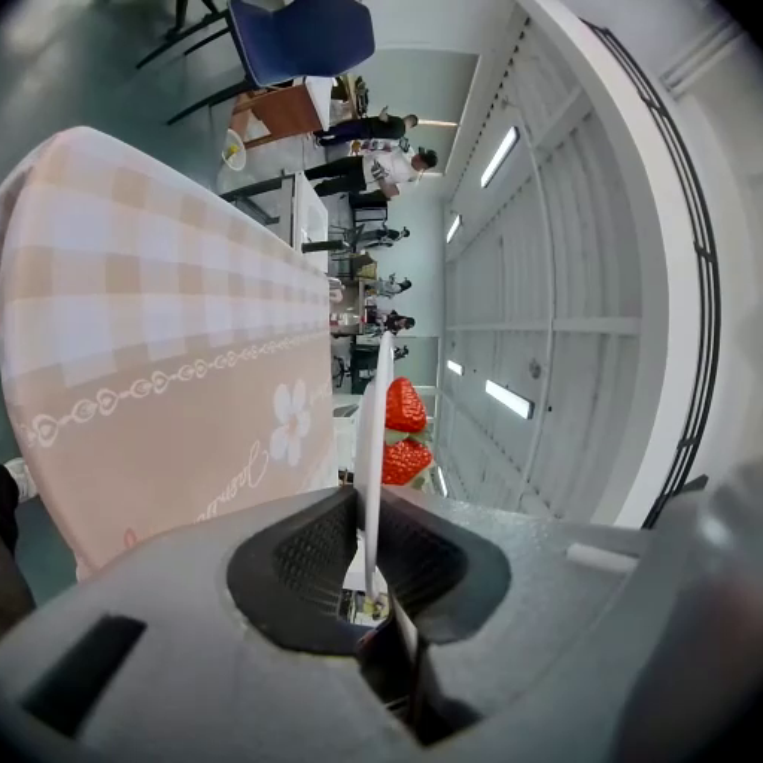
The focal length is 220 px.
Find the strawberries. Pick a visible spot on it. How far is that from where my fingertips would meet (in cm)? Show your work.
Where the fingertips would meet: pixel (378, 480), depth ≈ 11.0 cm
Strawberries: pixel (400, 425), depth ≈ 13.2 cm
Ahead = object depth − fingertip depth = 13.2 − 11.0 = 2.2 cm
Right of the fingertips ≈ 1.4 cm
Down from the fingertips ≈ -2.4 cm
Distance = √(ahead² + right² + down²) = √(2.2² + 1.4² + (-2.4)²) = 3.5 cm
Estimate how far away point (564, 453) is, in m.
1.781
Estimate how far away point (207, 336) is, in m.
0.213
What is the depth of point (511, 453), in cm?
287.2
